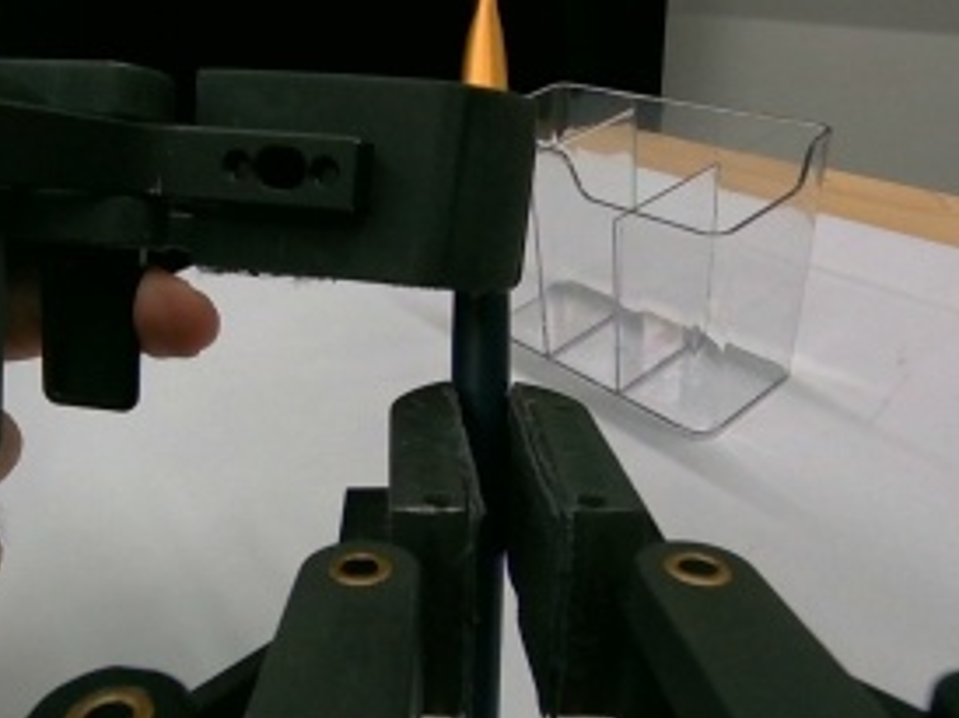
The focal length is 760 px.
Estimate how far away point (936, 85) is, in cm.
120.1
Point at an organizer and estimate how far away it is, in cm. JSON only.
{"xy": [663, 246], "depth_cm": 25.5}
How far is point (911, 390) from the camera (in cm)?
28.9
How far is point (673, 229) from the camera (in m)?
0.248
